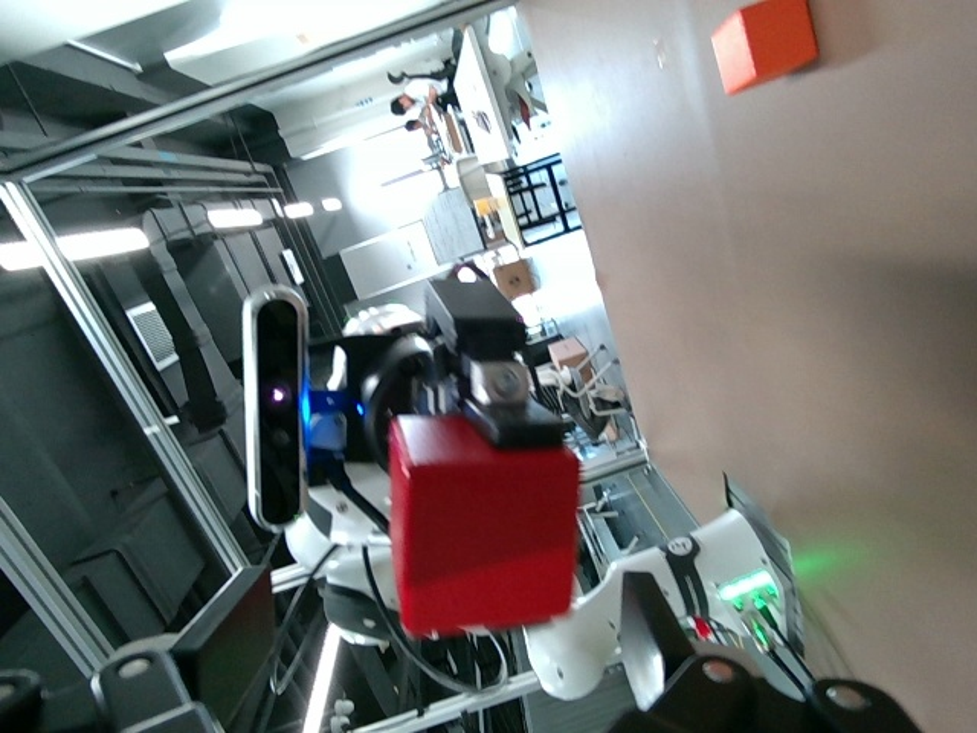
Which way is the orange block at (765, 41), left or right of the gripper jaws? right
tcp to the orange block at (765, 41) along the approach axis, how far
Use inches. 10.9 inches
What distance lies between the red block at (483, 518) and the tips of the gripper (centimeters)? 2.9 centimeters
